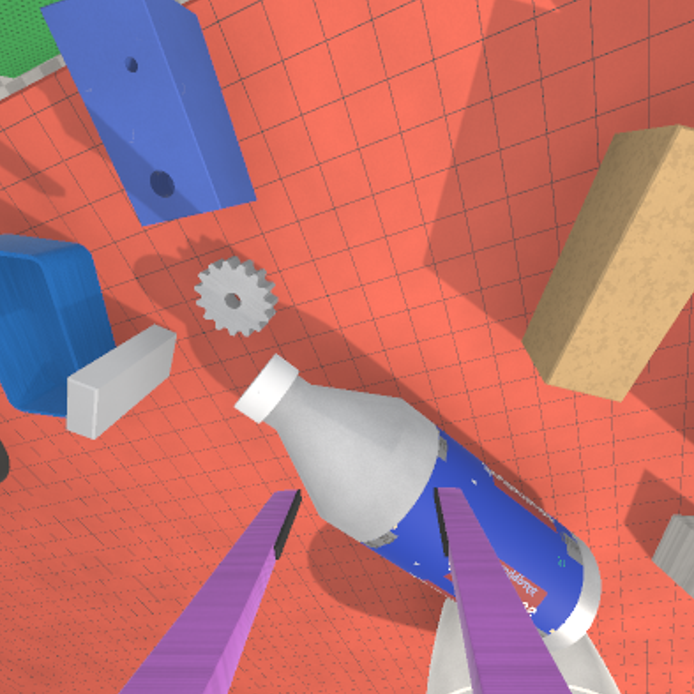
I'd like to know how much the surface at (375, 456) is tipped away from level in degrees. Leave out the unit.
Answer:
50
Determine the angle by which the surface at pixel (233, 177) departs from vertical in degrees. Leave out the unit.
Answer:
0
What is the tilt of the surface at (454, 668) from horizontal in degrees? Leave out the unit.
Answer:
82
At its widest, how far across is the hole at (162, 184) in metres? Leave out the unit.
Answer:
0.009
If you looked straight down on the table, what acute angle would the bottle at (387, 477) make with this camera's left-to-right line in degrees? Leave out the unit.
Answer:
38
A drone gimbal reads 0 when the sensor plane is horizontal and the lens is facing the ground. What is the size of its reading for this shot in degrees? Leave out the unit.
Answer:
27
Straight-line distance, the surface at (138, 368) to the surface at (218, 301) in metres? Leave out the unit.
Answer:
0.048
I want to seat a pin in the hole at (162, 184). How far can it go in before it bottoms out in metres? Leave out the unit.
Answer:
0.011
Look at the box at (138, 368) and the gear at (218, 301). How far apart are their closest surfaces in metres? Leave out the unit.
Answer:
0.027
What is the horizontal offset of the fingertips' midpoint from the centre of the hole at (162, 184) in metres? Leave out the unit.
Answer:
0.117
